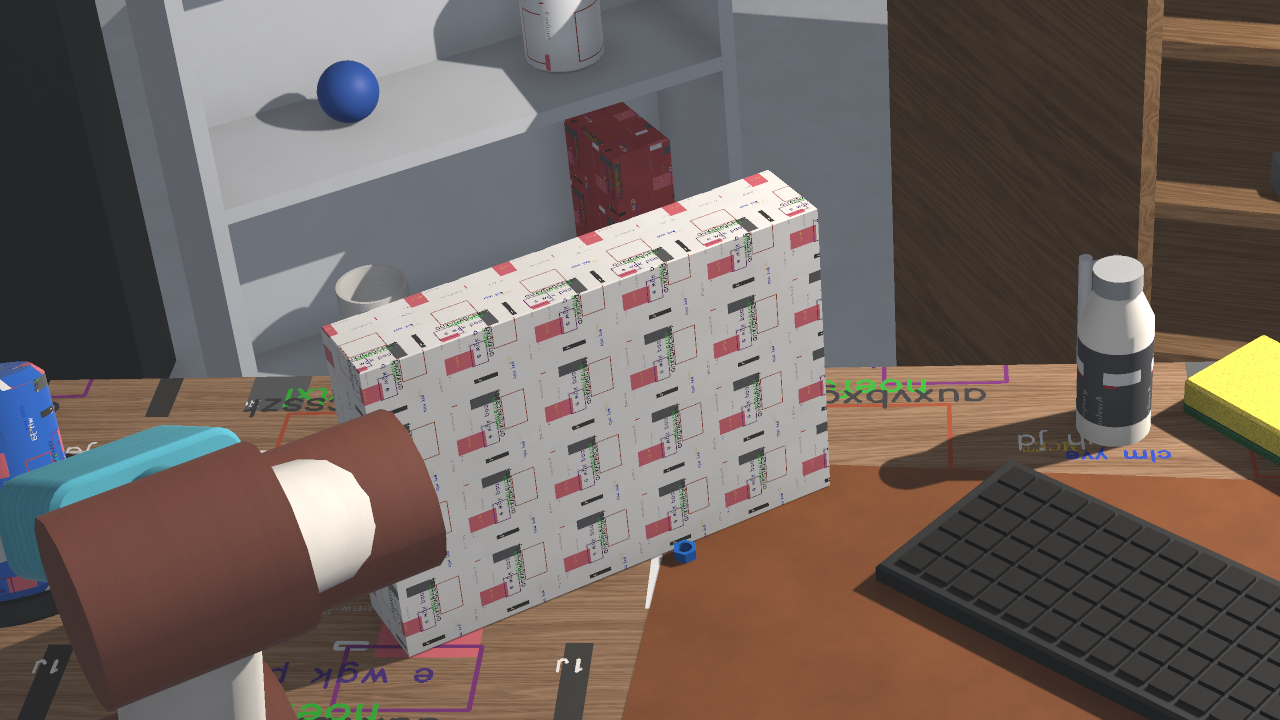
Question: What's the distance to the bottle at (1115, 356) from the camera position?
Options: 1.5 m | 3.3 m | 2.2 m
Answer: 1.5 m

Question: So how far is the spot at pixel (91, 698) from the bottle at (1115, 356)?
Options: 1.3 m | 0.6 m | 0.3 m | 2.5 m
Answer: 0.6 m

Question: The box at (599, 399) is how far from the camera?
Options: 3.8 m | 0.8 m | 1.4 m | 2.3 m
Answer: 1.4 m

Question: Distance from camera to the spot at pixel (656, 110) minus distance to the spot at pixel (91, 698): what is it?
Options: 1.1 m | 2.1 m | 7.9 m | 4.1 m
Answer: 1.1 m

